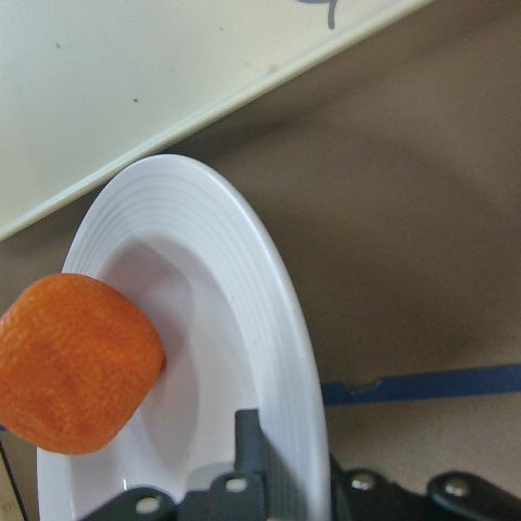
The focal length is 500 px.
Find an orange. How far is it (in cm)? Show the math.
Pixel: (68, 363)
Edges: (18, 434), (117, 292)
Span in the image = √((117 − 18)² + (434 − 292)²) = 173 px
Actual span ≈ 6.9 cm
Distance from the camera = focal length × actual span ÷ span in the image = 500 × 6.9 ÷ 173 = 19.9 cm
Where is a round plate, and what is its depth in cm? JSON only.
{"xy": [170, 236], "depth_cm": 18.4}
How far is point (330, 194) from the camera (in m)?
0.188
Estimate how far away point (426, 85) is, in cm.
16.2
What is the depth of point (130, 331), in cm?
21.5
